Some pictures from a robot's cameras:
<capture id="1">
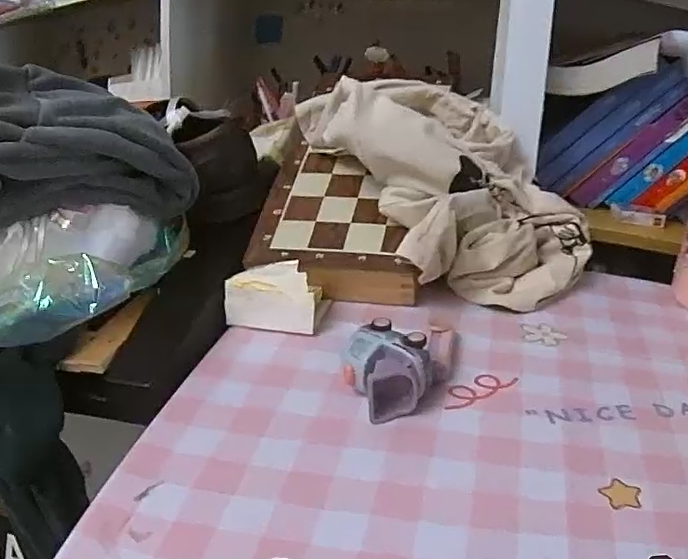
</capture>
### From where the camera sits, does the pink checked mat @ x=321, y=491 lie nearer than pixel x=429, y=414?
Yes

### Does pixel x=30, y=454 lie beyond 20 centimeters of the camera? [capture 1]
Yes

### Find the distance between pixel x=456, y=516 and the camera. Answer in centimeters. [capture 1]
About 30.8 centimeters

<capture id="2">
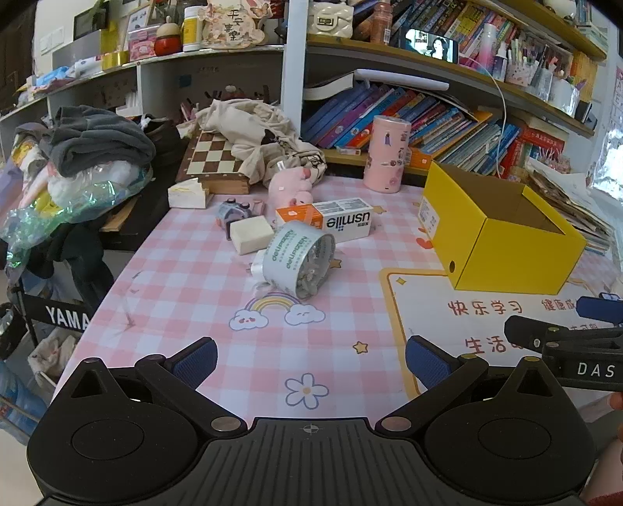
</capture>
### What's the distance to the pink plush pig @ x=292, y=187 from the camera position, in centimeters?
About 45.1 centimeters

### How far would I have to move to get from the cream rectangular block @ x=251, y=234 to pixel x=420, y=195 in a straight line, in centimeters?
About 43.0 centimeters

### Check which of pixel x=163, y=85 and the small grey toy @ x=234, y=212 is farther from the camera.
Pixel x=163, y=85

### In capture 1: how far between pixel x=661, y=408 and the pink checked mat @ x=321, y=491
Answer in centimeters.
About 24.4 centimeters

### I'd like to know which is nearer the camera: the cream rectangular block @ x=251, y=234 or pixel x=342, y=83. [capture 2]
The cream rectangular block @ x=251, y=234

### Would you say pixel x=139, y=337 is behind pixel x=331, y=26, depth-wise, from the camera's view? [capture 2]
No

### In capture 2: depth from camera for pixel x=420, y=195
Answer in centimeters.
About 63.0 centimeters

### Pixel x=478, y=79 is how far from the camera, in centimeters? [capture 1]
About 82.4 centimeters

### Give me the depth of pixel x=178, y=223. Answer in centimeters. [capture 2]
About 45.8 centimeters

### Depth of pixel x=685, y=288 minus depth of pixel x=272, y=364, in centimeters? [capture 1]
About 8.3 centimeters

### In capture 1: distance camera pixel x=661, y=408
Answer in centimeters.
About 38.9 centimeters

